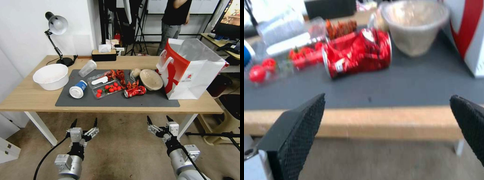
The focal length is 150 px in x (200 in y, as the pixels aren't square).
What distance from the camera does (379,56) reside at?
0.303 m

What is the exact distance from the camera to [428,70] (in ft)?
0.959

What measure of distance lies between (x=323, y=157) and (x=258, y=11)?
0.824 metres

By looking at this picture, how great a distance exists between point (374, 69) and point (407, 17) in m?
0.184

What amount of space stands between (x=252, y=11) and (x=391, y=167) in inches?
40.44

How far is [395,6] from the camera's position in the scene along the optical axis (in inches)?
16.94

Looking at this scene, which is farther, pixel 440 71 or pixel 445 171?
pixel 445 171

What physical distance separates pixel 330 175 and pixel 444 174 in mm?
754

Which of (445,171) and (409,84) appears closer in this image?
(409,84)

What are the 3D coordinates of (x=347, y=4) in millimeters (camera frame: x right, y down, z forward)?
(-77, -298, 708)

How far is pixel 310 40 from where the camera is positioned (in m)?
0.444

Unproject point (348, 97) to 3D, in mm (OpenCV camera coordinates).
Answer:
(-27, 11, 276)

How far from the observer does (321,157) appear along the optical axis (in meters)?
1.166

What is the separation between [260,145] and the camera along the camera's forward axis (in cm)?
7.2

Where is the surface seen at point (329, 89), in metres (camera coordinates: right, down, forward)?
(-0.069, -0.001, 0.307)

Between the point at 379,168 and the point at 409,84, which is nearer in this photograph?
the point at 409,84

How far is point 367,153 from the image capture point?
1121 millimetres

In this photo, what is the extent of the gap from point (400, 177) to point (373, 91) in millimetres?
833

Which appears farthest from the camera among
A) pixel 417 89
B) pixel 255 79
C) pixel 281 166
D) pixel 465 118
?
pixel 255 79

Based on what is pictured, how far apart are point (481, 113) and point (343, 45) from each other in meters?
0.265

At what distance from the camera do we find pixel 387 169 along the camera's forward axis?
1.010 metres

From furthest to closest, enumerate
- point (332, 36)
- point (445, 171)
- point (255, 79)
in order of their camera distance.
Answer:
point (445, 171) > point (332, 36) > point (255, 79)

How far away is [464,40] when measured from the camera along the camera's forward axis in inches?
10.66
